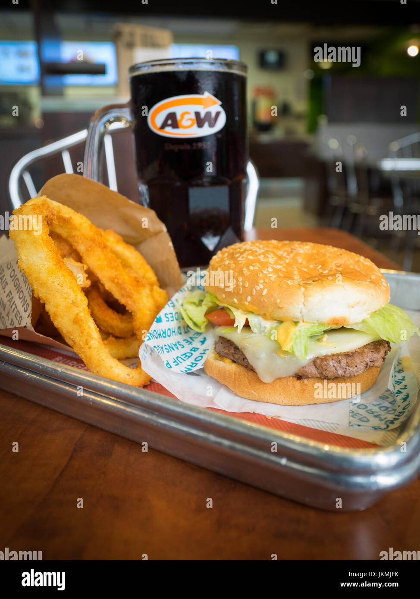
Based on the photo, the length of the onion ring near (69,289) is estimated at 11.3 cm.
The true length of the beef patty near (322,362), not its pixel size, is 9.6 cm.
Lengthwise, the burger top bun near (297,281) comes in at around 10.7 cm.
For the burger top bun near (297,281) versus the glass mug near (186,150), the deeper object is the glass mug.
End to end, the burger bottom bun near (287,385) spans about 9.2 cm.
